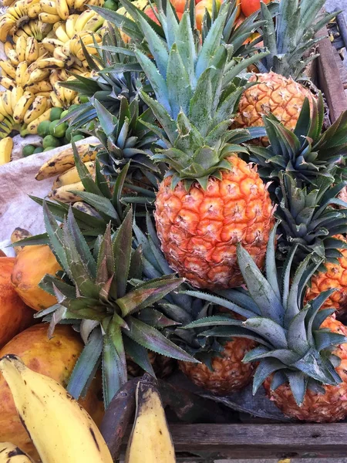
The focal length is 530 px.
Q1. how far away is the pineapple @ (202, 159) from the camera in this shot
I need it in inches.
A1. 20.9 in

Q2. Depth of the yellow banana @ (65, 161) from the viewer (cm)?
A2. 92.4 cm

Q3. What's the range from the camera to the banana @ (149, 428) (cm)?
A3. 48.3 cm

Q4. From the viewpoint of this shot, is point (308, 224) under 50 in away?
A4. yes

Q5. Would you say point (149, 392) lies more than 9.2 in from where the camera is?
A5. yes

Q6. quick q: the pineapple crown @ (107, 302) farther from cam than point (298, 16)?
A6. no

